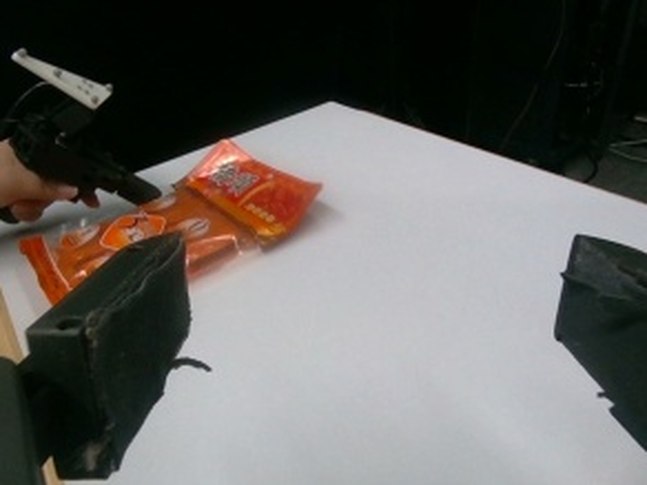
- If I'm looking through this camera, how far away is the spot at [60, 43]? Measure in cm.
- 102.0 centimetres
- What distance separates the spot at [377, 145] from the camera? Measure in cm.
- 60.9 centimetres
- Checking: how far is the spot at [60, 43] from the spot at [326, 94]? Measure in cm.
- 80.9 centimetres
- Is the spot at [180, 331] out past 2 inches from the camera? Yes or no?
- yes
